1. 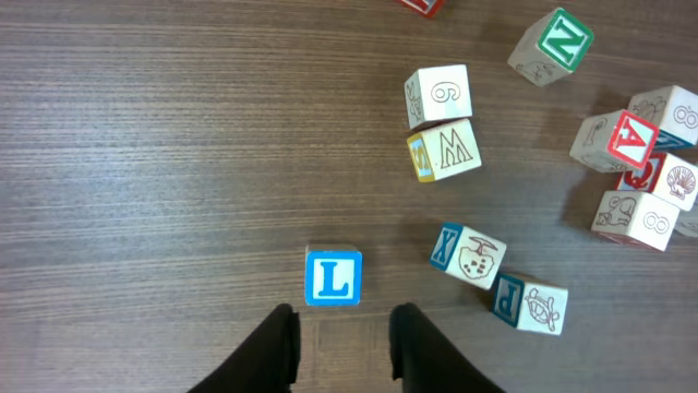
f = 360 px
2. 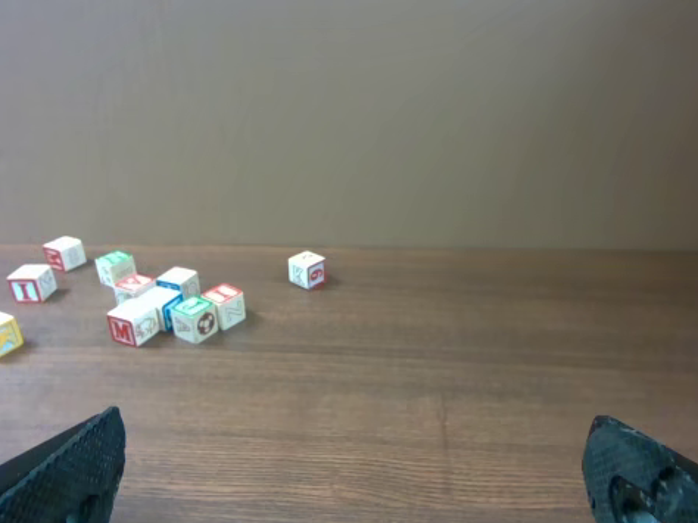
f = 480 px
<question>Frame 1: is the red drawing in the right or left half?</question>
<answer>Right</answer>
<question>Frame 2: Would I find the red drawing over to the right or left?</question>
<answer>Left</answer>
